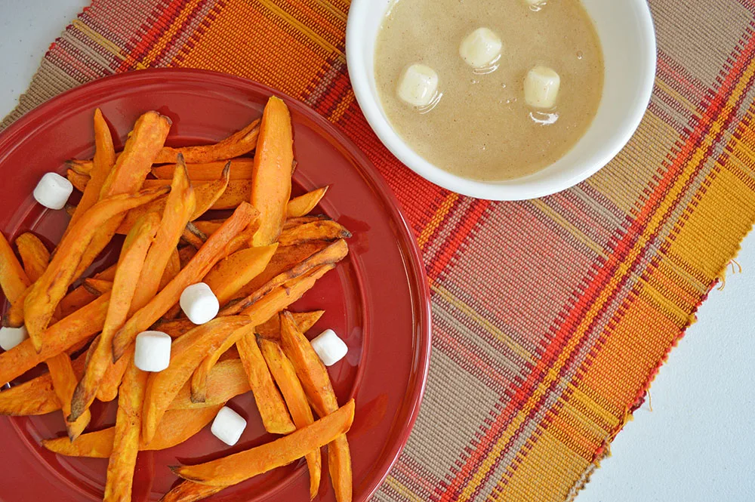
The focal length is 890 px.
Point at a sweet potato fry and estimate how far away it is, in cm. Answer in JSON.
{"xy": [115, 309], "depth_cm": 40.8}
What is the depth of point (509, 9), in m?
0.445
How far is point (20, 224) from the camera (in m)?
0.447
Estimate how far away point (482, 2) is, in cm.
44.6
